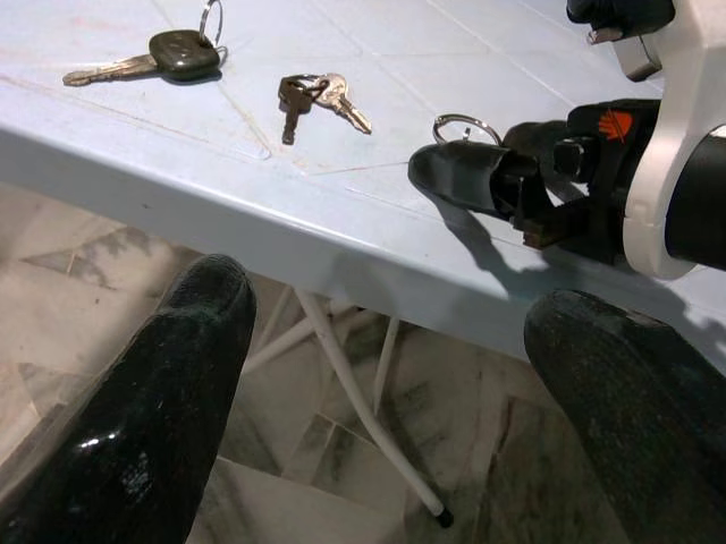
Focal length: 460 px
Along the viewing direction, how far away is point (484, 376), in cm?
101.1 cm
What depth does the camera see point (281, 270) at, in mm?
226 mm
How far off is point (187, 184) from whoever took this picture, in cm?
20.9 cm
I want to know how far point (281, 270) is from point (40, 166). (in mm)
127 mm
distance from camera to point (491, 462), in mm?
907 mm
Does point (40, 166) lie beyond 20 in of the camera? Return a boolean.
false
